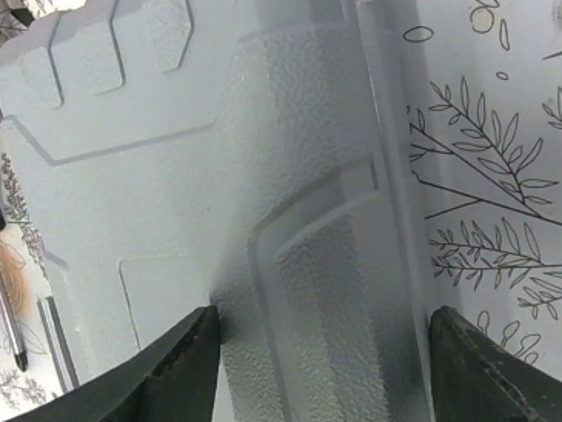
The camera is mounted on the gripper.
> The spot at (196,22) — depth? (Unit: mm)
Estimated at 131 mm.
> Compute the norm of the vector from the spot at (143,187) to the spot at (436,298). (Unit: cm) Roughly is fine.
That's roughly 8 cm.
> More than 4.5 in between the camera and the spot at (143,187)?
Yep
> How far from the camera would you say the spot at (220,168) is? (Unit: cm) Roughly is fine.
The spot at (220,168) sits about 14 cm away.
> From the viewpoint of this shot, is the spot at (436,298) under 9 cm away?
Nope
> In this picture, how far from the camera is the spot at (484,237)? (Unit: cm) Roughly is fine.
Maybe 15 cm.
